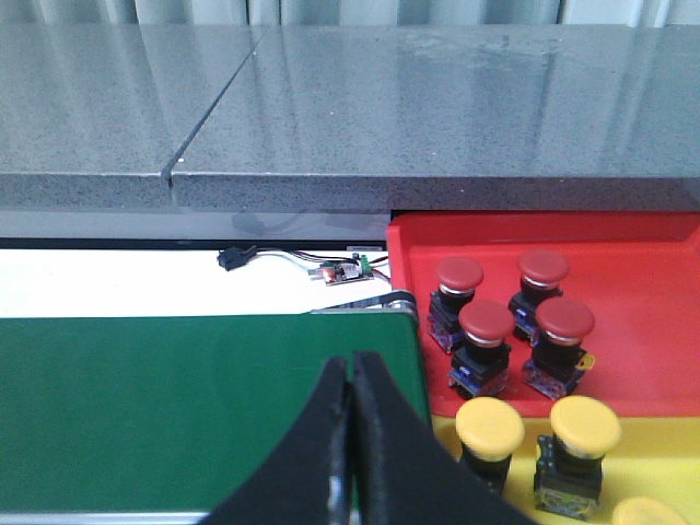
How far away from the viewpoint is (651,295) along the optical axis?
0.498 meters

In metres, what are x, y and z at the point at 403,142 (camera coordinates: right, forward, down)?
(0.060, 0.577, -0.115)

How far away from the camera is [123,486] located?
0.287 meters

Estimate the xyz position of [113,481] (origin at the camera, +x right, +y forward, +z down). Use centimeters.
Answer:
(-12.4, 28.9, 12.3)

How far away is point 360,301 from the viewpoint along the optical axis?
414mm

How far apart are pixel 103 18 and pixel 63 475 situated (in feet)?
3.367

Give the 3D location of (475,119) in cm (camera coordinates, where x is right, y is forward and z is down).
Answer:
(15.0, 62.8, -15.1)

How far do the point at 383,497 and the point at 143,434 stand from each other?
286mm

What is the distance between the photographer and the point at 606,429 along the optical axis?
0.301 metres

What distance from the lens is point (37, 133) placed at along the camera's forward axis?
23.76 inches

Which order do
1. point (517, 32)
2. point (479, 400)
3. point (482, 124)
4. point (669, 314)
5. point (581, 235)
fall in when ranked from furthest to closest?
point (517, 32), point (482, 124), point (581, 235), point (669, 314), point (479, 400)

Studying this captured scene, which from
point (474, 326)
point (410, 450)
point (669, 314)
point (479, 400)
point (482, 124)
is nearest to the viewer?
point (410, 450)

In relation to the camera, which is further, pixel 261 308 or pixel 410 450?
pixel 261 308

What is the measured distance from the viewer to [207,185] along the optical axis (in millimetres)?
529

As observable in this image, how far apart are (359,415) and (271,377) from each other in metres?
0.267

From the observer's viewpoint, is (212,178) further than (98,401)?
Yes

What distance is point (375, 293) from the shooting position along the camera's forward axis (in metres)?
0.521

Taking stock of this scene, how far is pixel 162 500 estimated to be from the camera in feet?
0.921

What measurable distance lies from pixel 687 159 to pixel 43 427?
0.589 metres

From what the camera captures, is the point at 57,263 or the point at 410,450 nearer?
the point at 410,450

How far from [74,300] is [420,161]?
1.188 ft

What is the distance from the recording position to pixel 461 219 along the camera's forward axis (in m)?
0.551

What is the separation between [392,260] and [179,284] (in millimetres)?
212
